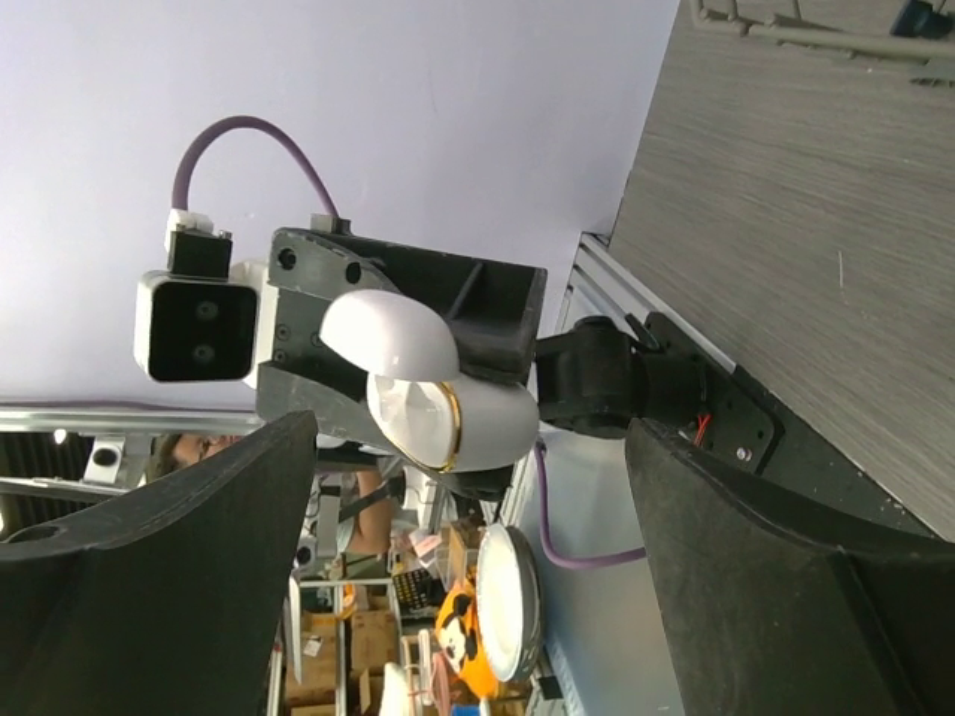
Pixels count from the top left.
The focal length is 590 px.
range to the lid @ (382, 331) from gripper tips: 1.5 inches
